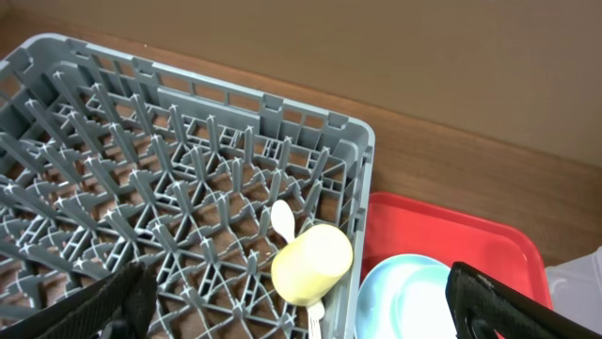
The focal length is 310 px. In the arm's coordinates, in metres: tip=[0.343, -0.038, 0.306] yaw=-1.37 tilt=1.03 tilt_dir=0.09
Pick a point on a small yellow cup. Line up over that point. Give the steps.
Small yellow cup: at (312, 264)
Where the gripper would land: below the picture
Offset right in the picture ≈ 0.047 m
Offset up in the picture ≈ 0.061 m
Picture right, in the arm's axes = (cos(yaw), sin(yaw)) = (cos(-1.37), sin(-1.37)) = (0.199, -0.980)
Picture up, in the arm's axes = (-sin(yaw), cos(yaw)) = (0.980, 0.199)
Move = offset right × picture right + offset up × picture up = 0.047 × (0.199, -0.980) + 0.061 × (0.980, 0.199) = (0.069, -0.034) m
Goal = tip + move = (0.343, -0.038) + (0.069, -0.034) = (0.412, -0.072) m
Length of the move = √(0.069² + (-0.034)²) = 0.077 m
Lined up before moving (within 0.02 m)? 0.077 ≥ 0.02, so no
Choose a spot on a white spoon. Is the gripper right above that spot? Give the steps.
White spoon: at (280, 218)
Where the gripper would land: below the picture
Offset right in the picture ≈ 0.021 m
Offset up in the picture ≈ 0.141 m
Picture right, in the arm's axes = (cos(yaw), sin(yaw)) = (cos(-1.37), sin(-1.37)) = (0.199, -0.980)
Picture up, in the arm's axes = (-sin(yaw), cos(yaw)) = (0.980, 0.199)
Move = offset right × picture right + offset up × picture up = 0.021 × (0.199, -0.980) + 0.141 × (0.980, 0.199) = (0.142, 0.007) m
Goal = tip + move = (0.343, -0.038) + (0.142, 0.007) = (0.485, -0.031) m
Length of the move = √(0.142² + 0.007²) = 0.142 m
Lined up (within 0.02 m)? 0.142 ≥ 0.02, so no
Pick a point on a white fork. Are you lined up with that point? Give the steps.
White fork: at (315, 318)
Where the gripper would land: below the picture
Offset right in the picture ≈ 0.068 m
Offset up in the picture ≈ 0.022 m
Picture right, in the arm's axes = (cos(yaw), sin(yaw)) = (cos(-1.37), sin(-1.37)) = (0.199, -0.980)
Picture up, in the arm's axes = (-sin(yaw), cos(yaw)) = (0.980, 0.199)
Move = offset right × picture right + offset up × picture up = 0.068 × (0.199, -0.980) + 0.022 × (0.980, 0.199) = (0.035, -0.062) m
Goal = tip + move = (0.343, -0.038) + (0.035, -0.062) = (0.378, -0.100) m
Length of the move = √(0.035² + (-0.062)²) = 0.071 m
Lined up (within 0.02 m)? 0.071 ≥ 0.02, so no
